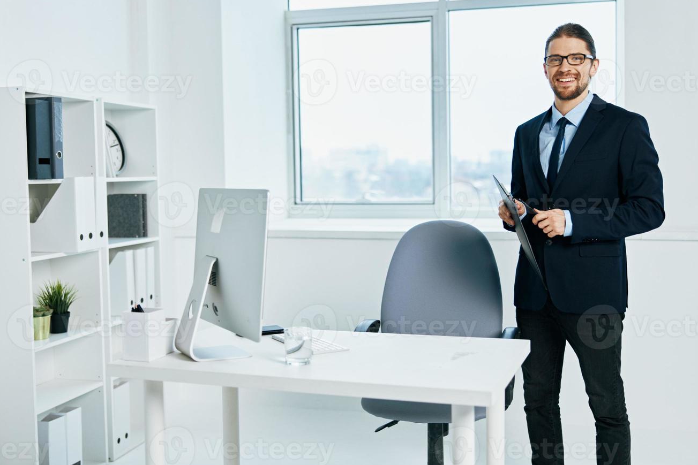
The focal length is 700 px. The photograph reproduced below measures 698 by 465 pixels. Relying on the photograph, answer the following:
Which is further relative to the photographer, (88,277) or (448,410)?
(88,277)

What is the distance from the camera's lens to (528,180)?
2597 millimetres

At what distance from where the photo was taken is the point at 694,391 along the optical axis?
330 cm

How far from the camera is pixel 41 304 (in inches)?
115

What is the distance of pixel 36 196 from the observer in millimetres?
3040

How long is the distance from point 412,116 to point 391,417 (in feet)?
7.15

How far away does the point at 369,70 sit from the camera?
4192 mm

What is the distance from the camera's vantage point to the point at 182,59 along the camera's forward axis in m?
3.84

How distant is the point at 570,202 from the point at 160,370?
4.81 feet

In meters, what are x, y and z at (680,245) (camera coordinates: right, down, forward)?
(1.56, 0.06, 3.26)

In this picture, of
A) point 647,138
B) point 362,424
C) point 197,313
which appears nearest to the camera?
point 197,313

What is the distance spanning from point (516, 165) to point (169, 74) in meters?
2.09

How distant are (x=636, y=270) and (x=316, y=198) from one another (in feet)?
6.28

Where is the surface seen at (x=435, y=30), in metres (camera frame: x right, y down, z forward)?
(0.51, -1.18, 4.04)

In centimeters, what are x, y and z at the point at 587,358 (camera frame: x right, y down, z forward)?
(82, 44, 241)

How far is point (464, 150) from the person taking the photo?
4053 millimetres

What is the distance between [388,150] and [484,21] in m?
0.92

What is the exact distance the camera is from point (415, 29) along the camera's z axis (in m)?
4.10

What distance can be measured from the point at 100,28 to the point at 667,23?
2725mm

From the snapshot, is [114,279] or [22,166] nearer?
[22,166]

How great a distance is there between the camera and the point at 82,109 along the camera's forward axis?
302cm

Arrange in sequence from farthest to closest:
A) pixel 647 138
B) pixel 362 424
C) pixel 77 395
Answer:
pixel 362 424
pixel 77 395
pixel 647 138

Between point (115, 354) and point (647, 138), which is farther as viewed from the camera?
point (115, 354)
